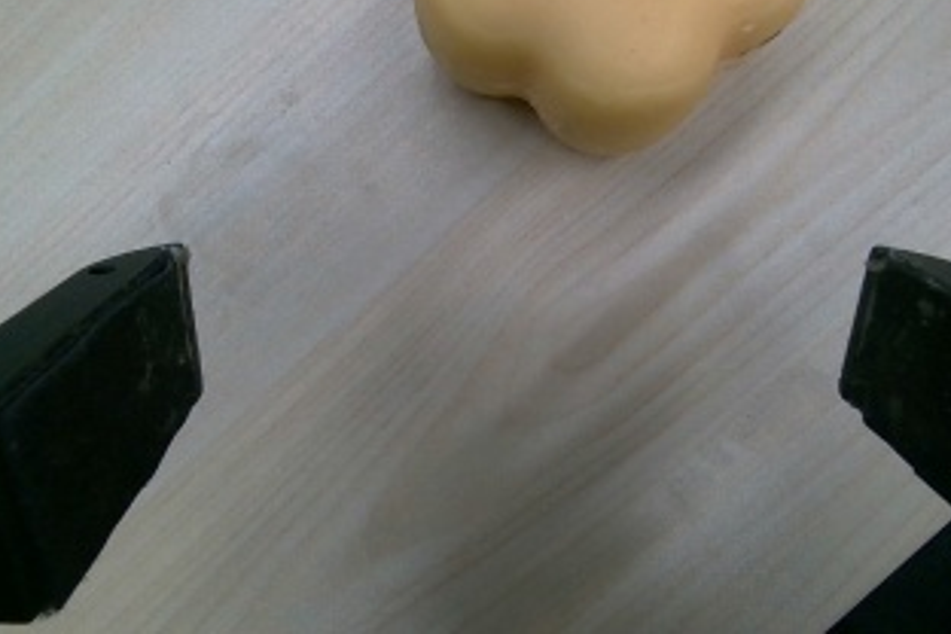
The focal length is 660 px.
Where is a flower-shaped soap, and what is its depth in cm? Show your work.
Location: (589, 1)
Edge pixels: (422, 28), (778, 28)
Size in pixels = 778 - 422 = 356 px
Actual size ≈ 5.6 cm
Depth = focal length · actual size / size in pixels = 660 · 5.6 / 356 = 10.4 cm
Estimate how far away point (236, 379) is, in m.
0.130
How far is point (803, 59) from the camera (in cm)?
12.9
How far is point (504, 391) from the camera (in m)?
0.128
